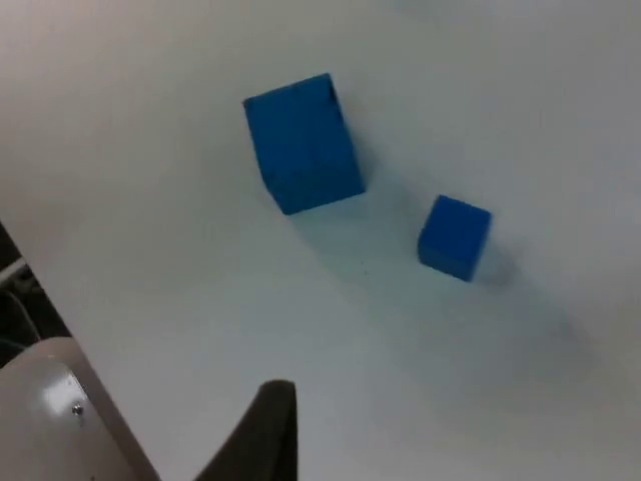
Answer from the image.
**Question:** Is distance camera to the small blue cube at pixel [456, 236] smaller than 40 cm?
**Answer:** Yep.

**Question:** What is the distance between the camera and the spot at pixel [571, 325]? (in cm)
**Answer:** 31.1 cm.

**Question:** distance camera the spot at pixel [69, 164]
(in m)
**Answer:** 0.395 m.

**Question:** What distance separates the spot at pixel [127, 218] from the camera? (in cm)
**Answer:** 37.5 cm.

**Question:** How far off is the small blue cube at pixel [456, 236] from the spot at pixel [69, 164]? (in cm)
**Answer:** 25.0 cm.

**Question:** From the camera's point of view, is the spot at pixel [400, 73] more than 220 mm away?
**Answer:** Yep.

